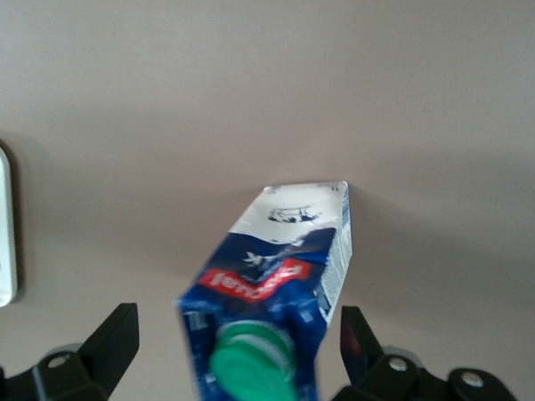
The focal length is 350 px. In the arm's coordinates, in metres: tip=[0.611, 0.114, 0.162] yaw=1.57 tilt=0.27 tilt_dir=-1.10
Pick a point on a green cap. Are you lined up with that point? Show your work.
Green cap: at (250, 366)
Going straight down, the gripper lands at: (243, 314)
Gap right in the picture ≈ 0.015 m
Gap up in the picture ≈ 0.007 m (as if seen from straight overhead; perspective puts the point's pixel below the landing spot)
Picture right, in the arm's axes = (cos(yaw), sin(yaw)) = (cos(1.57), sin(1.57)) = (0.001, 1.000)
Picture up, in the arm's axes = (-sin(yaw), cos(yaw)) = (-1.000, 0.001)
Move = gap right × picture right + gap up × picture up = 0.015 × (0.001, 1.000) + 0.007 × (-1.000, 0.001) = (-0.007, 0.015) m
New position = tip + move = (0.611, 0.114) + (-0.007, 0.015) = (0.604, 0.129) m
Length of the move = √((-0.007)² + 0.015²) = 0.017 m
Lined up (within 0.02 m)? 0.017 < 0.02, so yes
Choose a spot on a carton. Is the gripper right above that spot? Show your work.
Carton: at (281, 258)
Going straight down, the gripper lands at: (243, 314)
Gap right in the picture ≈ 0.015 m
Gap up in the picture ≈ 0.022 m
Picture right, in the arm's axes = (cos(yaw), sin(yaw)) = (cos(1.57), sin(1.57)) = (0.001, 1.000)
Picture up, in the arm's axes = (-sin(yaw), cos(yaw)) = (-1.000, 0.001)
Move = gap right × picture right + gap up × picture up = 0.015 × (0.001, 1.000) + 0.022 × (-1.000, 0.001) = (-0.022, 0.015) m
New position = tip + move = (0.611, 0.114) + (-0.022, 0.015) = (0.589, 0.129) m
Length of the move = √((-0.022)² + 0.015²) = 0.027 m
Lined up (within 0.02 m)? 0.027 ≥ 0.02, so no
